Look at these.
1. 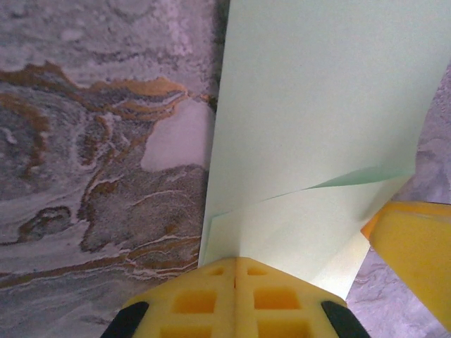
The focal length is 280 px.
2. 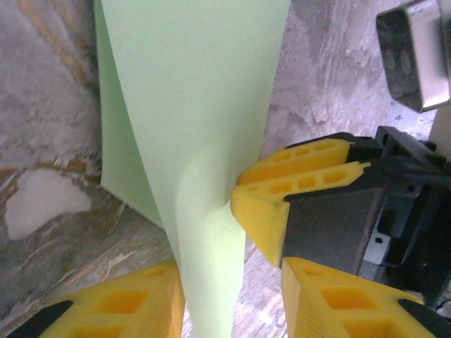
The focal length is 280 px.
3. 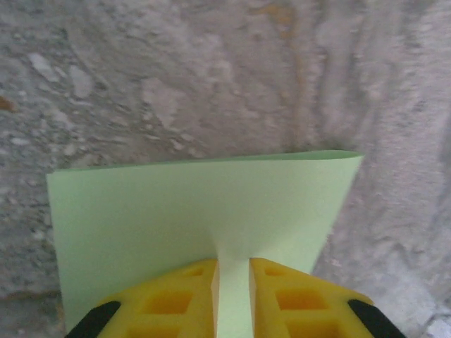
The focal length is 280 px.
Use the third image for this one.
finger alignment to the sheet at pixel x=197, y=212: 1 cm left / 3 cm up
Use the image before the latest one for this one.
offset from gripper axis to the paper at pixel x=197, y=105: 1 cm left / 5 cm up
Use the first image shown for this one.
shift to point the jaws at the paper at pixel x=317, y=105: 2 cm right / 5 cm up
